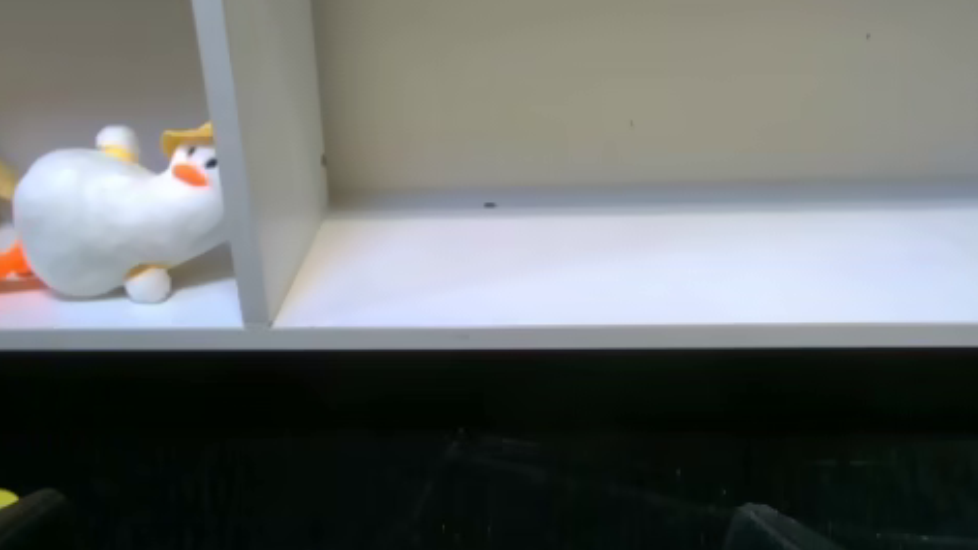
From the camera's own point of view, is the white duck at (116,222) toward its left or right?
Left
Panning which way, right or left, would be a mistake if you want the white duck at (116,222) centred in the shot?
Right
